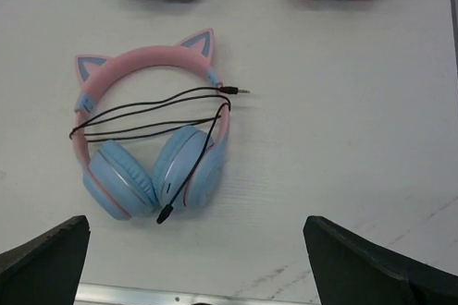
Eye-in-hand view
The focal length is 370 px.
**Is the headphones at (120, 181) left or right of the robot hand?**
Left

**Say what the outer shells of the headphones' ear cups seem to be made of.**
Plastic

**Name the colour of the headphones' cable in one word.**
Black

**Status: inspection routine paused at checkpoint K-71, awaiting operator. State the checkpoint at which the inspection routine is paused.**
The inspection routine is paused at checkpoint K-71.

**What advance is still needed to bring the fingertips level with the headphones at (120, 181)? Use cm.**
14cm

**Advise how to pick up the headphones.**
Grip the headband gently, avoiding the cable

